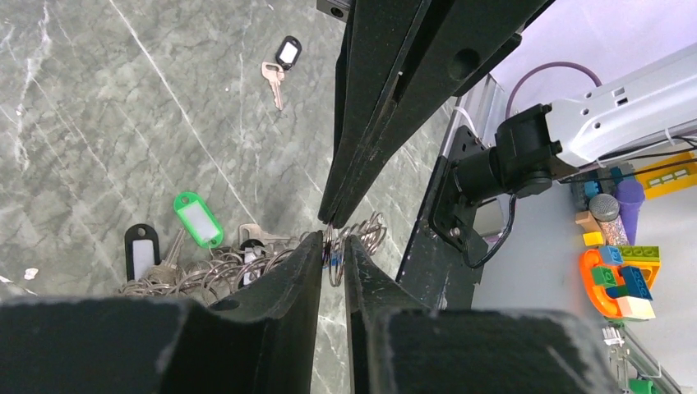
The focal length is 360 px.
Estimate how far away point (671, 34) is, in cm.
51.6
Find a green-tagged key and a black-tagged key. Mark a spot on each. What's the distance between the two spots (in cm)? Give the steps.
Green-tagged key: at (197, 219), depth ~ 27.3 cm
Black-tagged key: at (142, 245), depth ~ 24.8 cm
Offset in the image plane ~ 3.3 cm
Depth offset = 27.3 - 24.8 = 2.5 cm
Total distance = sqrt(offset in the image plane**2 + depth offset**2) = sqrt(3.3**2 + 2.5**2) = 4.1 cm
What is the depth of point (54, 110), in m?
0.241
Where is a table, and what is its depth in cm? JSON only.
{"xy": [99, 122], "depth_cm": 25.5}
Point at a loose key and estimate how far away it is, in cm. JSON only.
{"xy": [275, 78], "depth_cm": 36.3}
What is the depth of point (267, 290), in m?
0.087
